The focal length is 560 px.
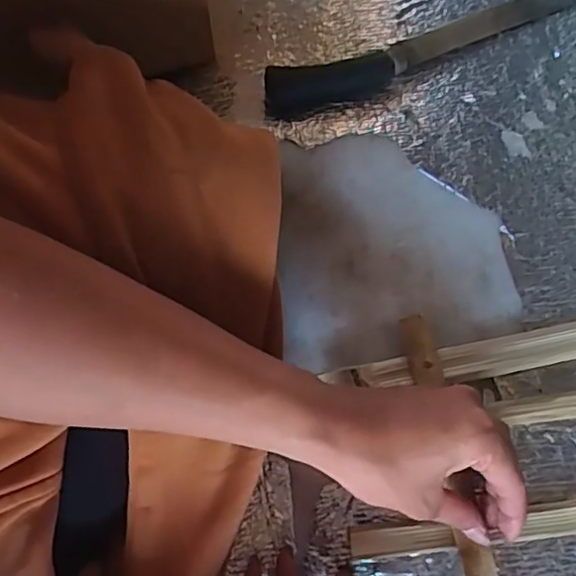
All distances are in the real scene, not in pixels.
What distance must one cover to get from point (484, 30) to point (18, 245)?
43.1cm

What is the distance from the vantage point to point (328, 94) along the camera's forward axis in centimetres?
45.4

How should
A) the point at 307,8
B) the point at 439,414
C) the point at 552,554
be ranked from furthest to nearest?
the point at 307,8
the point at 552,554
the point at 439,414

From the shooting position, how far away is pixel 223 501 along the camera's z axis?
33.8 cm

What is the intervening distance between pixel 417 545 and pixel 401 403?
10.7 cm

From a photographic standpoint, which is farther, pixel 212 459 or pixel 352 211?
pixel 352 211

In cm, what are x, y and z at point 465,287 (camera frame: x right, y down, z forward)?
(13.0, -0.1, 41.5)

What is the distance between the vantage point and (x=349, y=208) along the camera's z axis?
0.424 metres

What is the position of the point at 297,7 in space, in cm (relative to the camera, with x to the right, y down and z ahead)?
(0.9, -24.7, 49.3)

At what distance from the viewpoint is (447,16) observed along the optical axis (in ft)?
1.620

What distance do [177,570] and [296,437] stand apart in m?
0.113

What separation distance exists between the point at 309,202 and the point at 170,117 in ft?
0.427

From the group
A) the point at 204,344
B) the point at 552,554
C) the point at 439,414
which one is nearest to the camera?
the point at 204,344

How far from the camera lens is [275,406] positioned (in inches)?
11.54

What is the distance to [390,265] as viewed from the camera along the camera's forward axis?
1.358ft

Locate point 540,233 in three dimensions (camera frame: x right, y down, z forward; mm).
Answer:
(191, -41, 430)

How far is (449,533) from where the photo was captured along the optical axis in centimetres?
36.6

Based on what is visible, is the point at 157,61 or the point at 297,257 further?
the point at 157,61

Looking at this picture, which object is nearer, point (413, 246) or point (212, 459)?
point (212, 459)

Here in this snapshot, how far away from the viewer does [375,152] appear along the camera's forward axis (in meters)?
0.440

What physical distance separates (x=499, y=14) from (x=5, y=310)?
47.4 centimetres

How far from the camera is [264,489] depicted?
1.314 ft

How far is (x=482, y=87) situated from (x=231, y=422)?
1.165ft
